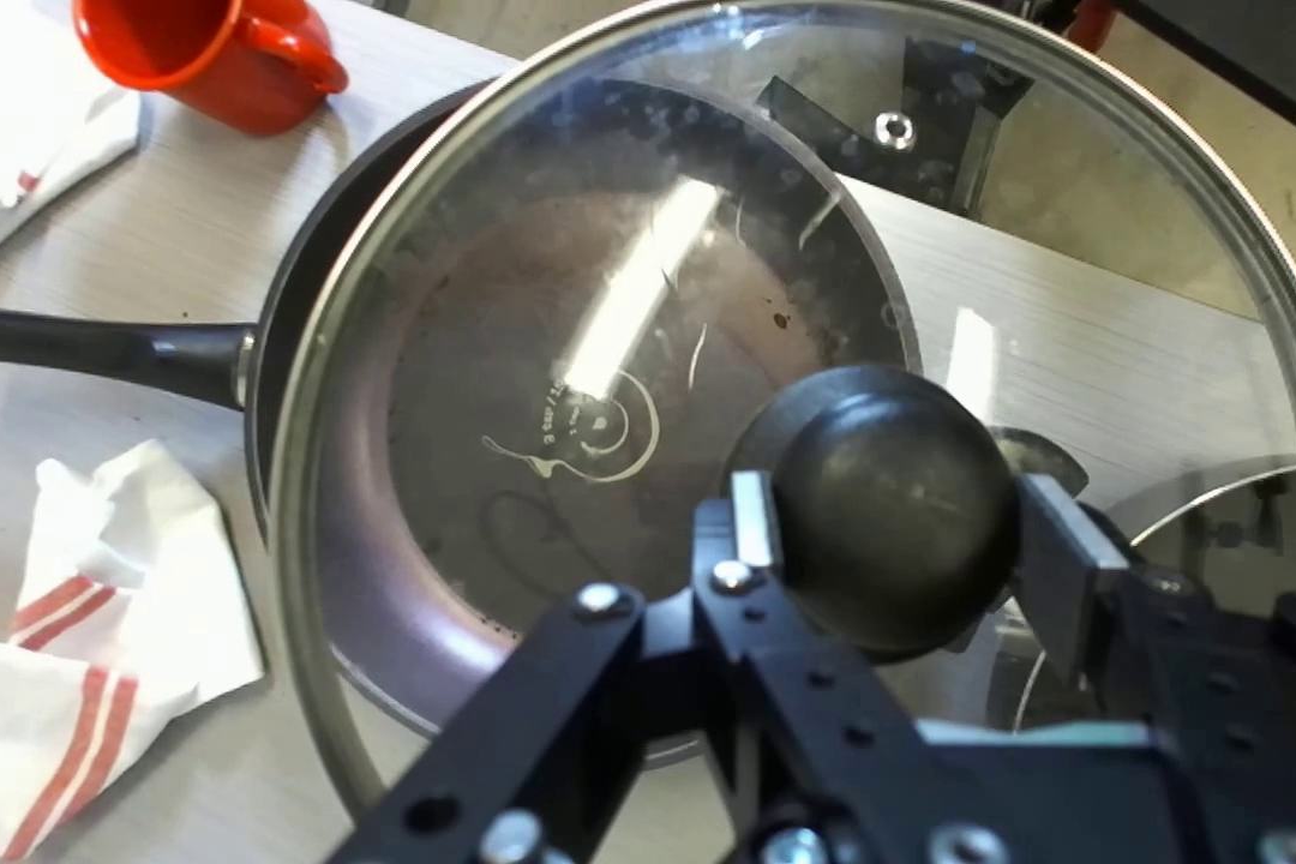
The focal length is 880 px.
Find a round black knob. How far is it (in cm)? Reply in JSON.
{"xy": [883, 460], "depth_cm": 15.6}
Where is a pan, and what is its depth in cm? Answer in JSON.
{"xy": [515, 484], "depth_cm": 21.4}
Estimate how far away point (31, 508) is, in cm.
50.7
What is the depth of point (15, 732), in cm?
45.9
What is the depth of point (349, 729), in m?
0.193
